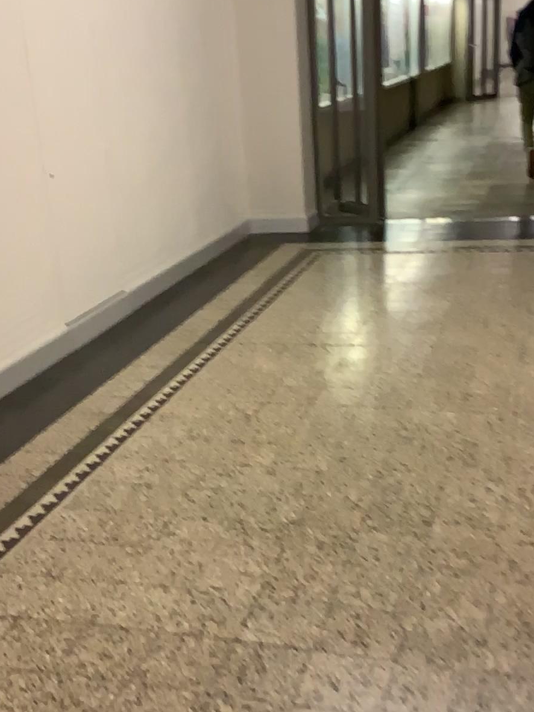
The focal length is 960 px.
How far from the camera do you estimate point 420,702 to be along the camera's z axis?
2.08 meters

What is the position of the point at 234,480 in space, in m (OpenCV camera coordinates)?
(-0.11, 0.42, 3.21)

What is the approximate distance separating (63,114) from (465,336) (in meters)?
2.26

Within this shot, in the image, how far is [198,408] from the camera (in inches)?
151

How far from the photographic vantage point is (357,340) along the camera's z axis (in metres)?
4.52

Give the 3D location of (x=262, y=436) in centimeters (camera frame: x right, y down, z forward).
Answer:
(-2, 30, 355)

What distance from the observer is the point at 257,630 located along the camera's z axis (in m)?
2.38

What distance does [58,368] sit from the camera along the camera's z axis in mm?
4453

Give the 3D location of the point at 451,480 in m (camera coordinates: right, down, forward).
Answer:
(0.60, 0.41, 3.11)

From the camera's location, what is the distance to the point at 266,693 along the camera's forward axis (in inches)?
84.4

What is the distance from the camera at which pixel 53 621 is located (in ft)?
8.10

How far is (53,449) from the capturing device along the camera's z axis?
3.56m

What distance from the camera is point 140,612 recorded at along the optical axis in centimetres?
249

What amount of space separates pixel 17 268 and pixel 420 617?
9.04 ft
